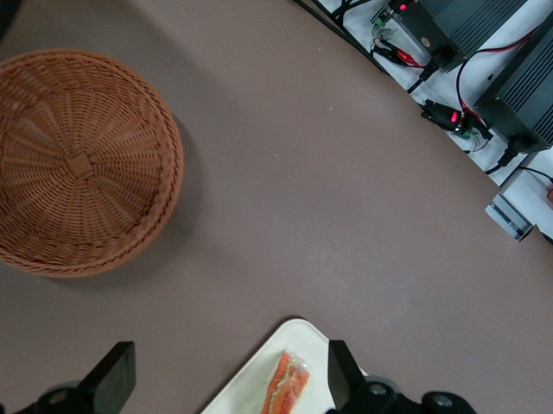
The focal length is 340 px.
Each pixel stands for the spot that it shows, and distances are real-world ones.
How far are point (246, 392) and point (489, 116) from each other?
0.555 metres

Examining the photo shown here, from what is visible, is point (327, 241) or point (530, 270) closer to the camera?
point (327, 241)

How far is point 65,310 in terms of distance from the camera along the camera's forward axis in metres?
0.471

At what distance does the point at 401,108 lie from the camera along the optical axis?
0.524 m

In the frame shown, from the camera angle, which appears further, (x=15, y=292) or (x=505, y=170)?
(x=505, y=170)

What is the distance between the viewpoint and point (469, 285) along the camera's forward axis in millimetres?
535

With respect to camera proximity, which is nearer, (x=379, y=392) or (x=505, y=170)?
(x=379, y=392)

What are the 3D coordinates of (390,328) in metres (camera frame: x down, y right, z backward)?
(0.183, 0.175, -0.522)

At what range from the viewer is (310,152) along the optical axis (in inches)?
20.03

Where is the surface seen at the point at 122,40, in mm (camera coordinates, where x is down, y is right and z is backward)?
(-247, -225, -479)

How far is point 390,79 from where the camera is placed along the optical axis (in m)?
0.522

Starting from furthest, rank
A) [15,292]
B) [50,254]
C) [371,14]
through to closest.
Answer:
[371,14] → [15,292] → [50,254]

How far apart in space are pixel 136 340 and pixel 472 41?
632 mm

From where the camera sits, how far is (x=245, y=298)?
0.499m

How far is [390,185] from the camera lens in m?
0.522

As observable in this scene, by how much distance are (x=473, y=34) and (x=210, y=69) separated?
37.3cm

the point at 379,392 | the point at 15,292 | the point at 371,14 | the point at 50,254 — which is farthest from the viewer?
the point at 371,14

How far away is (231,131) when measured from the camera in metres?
0.496

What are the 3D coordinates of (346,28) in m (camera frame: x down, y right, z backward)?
(-0.282, 0.105, -0.515)

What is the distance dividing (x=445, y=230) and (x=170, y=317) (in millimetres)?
443

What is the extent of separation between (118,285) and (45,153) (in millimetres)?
207

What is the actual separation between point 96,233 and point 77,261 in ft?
0.147

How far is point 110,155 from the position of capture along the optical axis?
455 millimetres
